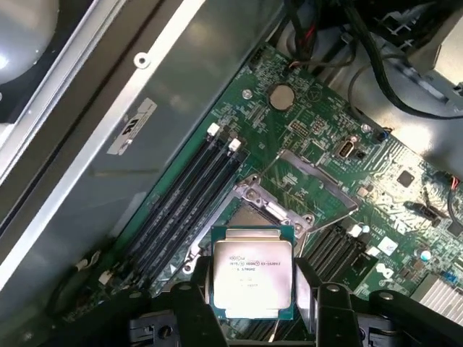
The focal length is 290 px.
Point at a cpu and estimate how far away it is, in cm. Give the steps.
Position in the image: (251, 269)
Opposite edges: (252, 226), (252, 318)
Span in the image = 318 - 226 = 92 px
Physical span ≈ 4.3 cm
Depth = focal length · physical span / span in the image = 290 · 4.3 / 92 = 13.6 cm
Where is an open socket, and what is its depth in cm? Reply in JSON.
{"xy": [272, 205], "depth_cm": 22.4}
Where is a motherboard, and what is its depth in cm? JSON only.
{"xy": [325, 155], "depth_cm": 23.4}
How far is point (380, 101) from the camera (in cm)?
24.3
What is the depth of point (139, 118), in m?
0.128
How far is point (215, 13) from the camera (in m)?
0.119
